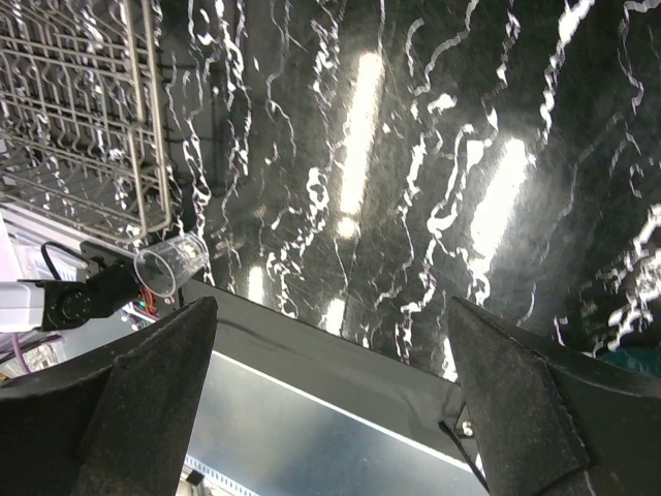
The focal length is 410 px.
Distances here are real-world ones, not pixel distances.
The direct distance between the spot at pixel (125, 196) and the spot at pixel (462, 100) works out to 18 in.
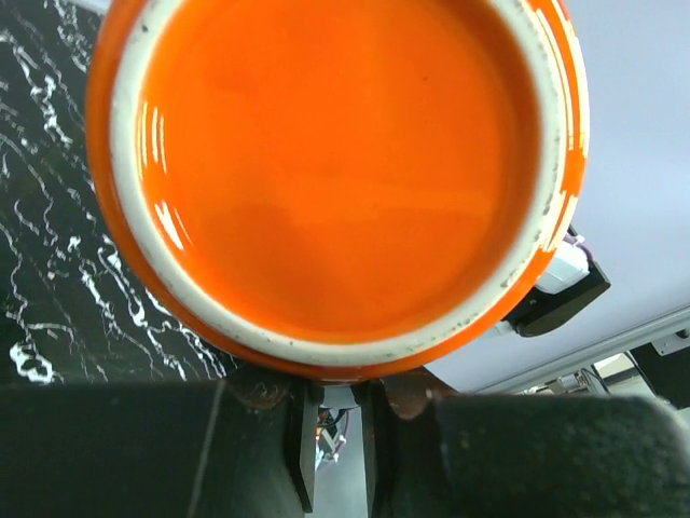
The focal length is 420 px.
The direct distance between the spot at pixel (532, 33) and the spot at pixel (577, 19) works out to 32 in.
